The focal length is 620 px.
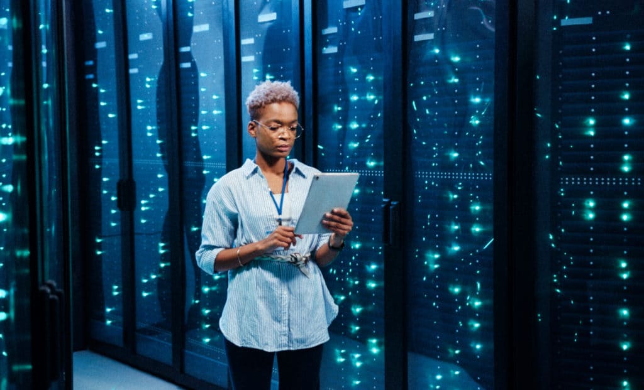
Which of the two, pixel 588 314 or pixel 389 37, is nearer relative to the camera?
pixel 588 314

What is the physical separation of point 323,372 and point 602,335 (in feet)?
4.52

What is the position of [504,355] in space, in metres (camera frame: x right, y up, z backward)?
(0.68, -0.60, -2.29)

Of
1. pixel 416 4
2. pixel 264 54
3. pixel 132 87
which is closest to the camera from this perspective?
pixel 416 4

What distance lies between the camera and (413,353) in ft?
8.80

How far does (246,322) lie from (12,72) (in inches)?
41.4

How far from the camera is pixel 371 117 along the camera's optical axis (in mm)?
2799

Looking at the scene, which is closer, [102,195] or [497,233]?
[497,233]

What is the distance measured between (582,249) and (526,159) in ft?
1.22

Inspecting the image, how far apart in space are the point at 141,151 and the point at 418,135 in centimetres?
225

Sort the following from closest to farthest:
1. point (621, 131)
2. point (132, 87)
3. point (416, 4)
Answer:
1. point (621, 131)
2. point (416, 4)
3. point (132, 87)

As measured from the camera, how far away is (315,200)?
172 centimetres

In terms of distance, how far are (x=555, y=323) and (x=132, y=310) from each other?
9.74 feet

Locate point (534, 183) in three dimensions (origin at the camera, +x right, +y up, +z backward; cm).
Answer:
(77, 4, -222)

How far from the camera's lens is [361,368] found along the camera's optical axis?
2.90 m

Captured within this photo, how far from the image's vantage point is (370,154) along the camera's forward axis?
9.21 ft

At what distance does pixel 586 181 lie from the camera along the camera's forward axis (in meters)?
2.14

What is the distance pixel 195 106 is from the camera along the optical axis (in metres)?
3.75

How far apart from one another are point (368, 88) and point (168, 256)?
1936 mm

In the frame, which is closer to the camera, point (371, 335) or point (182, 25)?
point (371, 335)

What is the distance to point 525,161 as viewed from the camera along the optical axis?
2221 millimetres

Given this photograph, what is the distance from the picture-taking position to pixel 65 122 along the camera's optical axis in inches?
49.5

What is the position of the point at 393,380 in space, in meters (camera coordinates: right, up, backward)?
(0.31, -0.81, -2.69)
